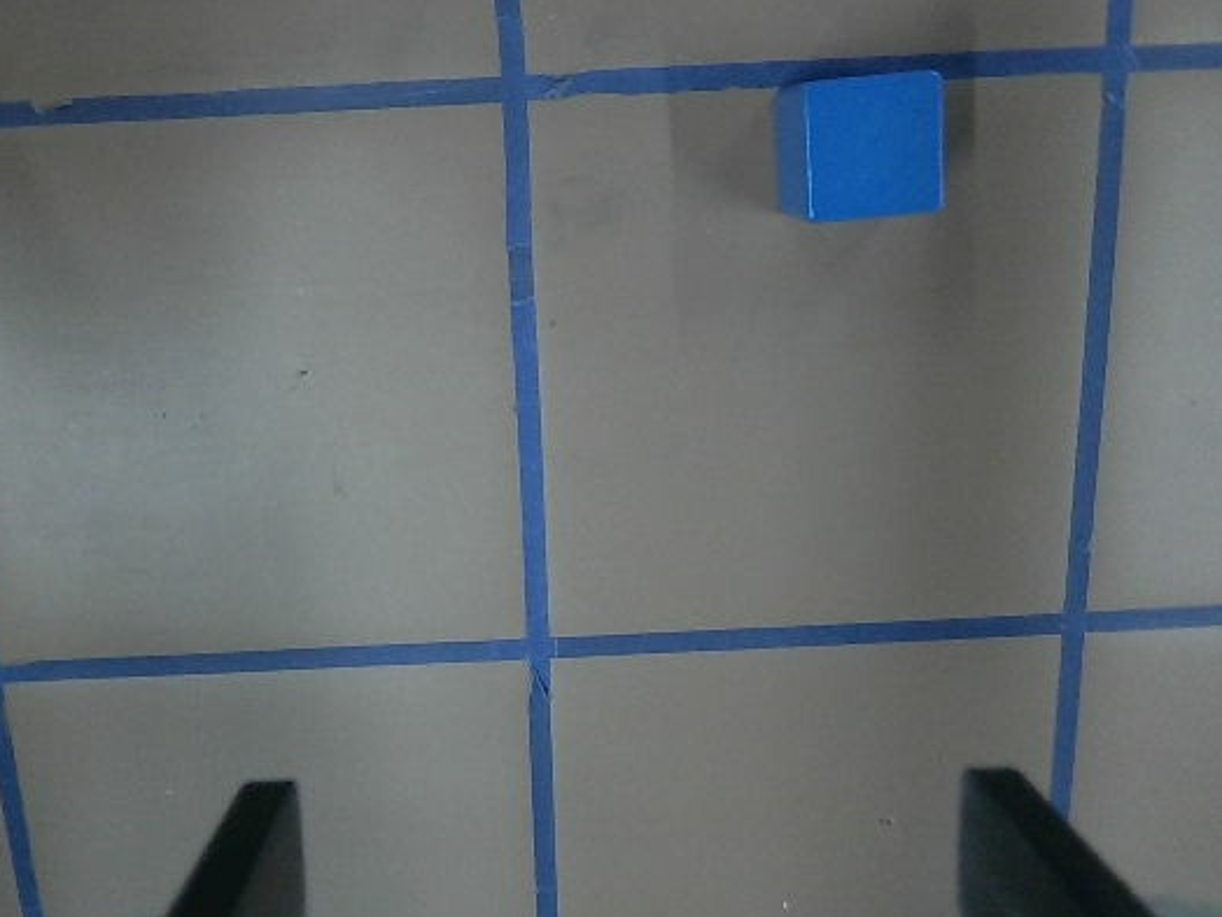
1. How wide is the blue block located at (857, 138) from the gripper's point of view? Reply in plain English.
The width across the blue block located at (857, 138) works out to 0.059 meters.
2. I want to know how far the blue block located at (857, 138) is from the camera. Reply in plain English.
Relative to the camera, the blue block located at (857, 138) sits at a depth of 0.385 meters.
